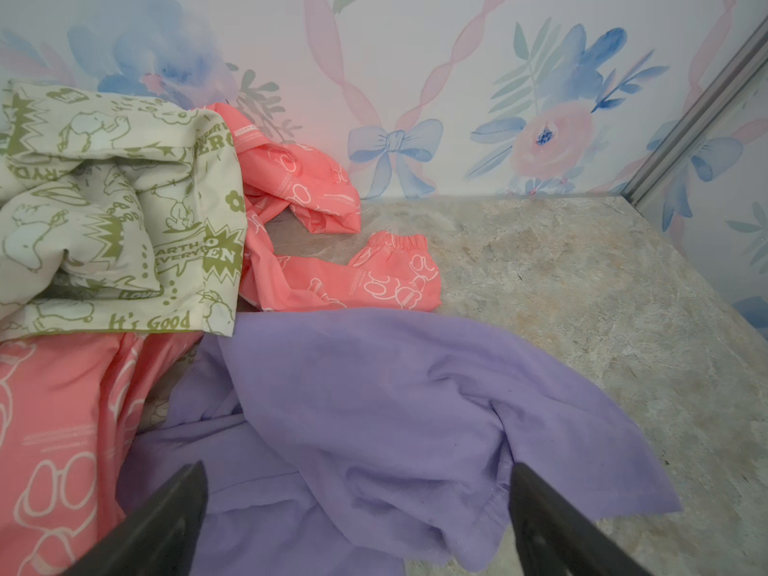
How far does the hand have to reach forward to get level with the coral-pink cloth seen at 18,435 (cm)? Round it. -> 7 centimetres
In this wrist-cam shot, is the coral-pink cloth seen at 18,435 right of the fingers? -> no
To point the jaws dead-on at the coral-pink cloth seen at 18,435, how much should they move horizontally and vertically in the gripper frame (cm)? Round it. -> left: 19 centimetres / down: 6 centimetres
